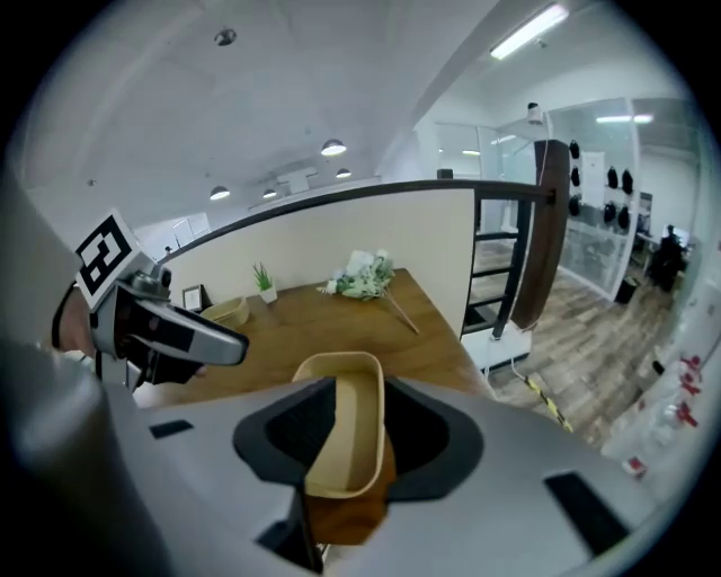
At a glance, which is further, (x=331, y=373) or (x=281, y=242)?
(x=281, y=242)

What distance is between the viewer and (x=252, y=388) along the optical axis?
9.46 inches

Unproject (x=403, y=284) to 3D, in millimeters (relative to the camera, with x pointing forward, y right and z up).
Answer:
(473, 118, 21)

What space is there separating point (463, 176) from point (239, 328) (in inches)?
159.26

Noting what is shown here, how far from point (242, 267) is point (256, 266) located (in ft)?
0.197

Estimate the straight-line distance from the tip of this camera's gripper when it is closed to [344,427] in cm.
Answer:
12.0

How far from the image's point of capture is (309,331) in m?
0.358

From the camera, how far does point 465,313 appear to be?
676mm

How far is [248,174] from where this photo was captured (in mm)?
4209

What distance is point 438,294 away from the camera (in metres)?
0.628

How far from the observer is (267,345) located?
1.109 feet

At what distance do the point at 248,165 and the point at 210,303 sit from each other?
5.598 metres

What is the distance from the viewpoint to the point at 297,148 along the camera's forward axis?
391.5 centimetres

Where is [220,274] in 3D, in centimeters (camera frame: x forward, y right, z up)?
(56.0, -56.2, 7.0)

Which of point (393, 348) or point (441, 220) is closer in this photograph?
point (393, 348)

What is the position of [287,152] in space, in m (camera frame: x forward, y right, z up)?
(3.987, -2.200, 4.134)

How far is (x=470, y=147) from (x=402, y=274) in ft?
12.497

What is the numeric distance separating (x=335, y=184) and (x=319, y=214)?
252.18 inches

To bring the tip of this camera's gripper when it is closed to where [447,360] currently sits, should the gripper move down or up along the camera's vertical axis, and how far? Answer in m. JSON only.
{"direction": "down", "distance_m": 0.052}

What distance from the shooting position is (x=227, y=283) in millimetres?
579

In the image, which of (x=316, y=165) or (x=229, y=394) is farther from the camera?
(x=316, y=165)

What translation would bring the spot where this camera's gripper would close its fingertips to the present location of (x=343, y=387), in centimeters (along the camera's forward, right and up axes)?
(11.1, -1.9, -7.9)

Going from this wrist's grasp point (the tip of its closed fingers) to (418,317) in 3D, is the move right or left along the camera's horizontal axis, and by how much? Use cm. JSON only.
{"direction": "right", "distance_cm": 12.3}

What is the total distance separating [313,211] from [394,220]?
25.4 centimetres

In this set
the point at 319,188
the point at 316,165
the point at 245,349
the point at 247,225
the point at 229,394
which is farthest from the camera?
the point at 319,188

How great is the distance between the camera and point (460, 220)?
504mm

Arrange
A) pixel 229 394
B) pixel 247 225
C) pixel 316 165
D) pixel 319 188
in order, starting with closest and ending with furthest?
pixel 229 394
pixel 247 225
pixel 316 165
pixel 319 188
